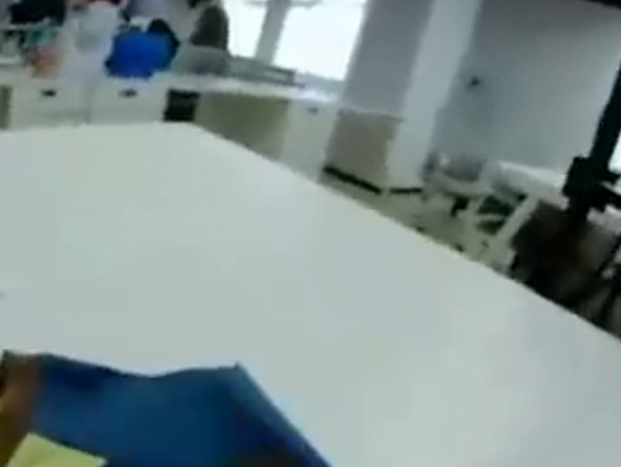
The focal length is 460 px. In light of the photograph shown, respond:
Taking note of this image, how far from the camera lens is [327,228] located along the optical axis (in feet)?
1.601

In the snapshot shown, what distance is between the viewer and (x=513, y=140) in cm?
407.0

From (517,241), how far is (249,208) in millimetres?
1639

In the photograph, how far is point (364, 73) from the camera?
4045 mm

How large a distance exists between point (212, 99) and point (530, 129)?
283.5cm

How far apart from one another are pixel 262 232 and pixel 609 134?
19.03 inches

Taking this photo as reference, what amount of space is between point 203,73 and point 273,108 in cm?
133.1

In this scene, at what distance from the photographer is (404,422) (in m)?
0.219

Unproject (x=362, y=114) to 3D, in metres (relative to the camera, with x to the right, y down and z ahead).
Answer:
(0.366, -0.893, 3.383)

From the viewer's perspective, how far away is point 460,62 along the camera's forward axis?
4.019 metres

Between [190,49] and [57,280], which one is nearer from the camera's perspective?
[57,280]

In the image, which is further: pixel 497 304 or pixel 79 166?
pixel 79 166

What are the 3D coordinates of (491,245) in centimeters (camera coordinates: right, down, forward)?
(81.0, 4.1, 197.8)

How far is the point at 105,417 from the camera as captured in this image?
0.177m

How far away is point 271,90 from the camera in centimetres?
293.3

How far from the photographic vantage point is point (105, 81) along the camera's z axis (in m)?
1.944

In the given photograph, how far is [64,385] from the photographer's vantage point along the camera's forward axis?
0.187 meters

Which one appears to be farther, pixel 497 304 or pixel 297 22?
pixel 297 22

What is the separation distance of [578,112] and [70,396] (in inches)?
174.19

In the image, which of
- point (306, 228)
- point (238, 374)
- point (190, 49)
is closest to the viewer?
point (238, 374)

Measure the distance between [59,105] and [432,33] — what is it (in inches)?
119.11

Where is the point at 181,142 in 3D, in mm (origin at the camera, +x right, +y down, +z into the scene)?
(-218, -155, 752)

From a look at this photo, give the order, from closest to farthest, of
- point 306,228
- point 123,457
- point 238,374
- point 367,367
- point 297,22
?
point 123,457 → point 238,374 → point 367,367 → point 306,228 → point 297,22
